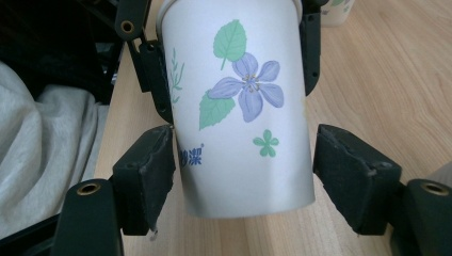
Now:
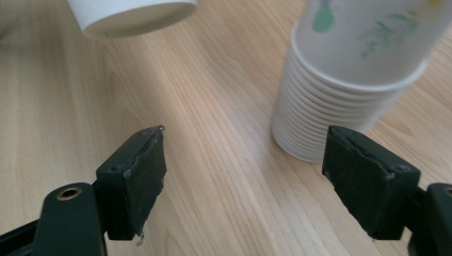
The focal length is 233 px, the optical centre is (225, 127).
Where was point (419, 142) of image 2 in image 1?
out of view
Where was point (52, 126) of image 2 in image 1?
hidden
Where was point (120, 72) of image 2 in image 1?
hidden
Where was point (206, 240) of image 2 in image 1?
out of view
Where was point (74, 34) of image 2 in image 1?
hidden
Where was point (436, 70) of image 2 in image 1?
out of view
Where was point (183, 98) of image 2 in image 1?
hidden
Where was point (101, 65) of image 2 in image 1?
hidden
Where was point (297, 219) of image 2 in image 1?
out of view
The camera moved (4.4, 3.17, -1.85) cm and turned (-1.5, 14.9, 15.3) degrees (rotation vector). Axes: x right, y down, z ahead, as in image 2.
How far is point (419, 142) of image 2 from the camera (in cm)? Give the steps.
Match in image 1: out of view, so can't triangulate
Estimated depth ~ 20.0 cm
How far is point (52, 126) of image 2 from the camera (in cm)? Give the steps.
Match in image 1: hidden, so can't triangulate
Estimated depth ~ 22.7 cm
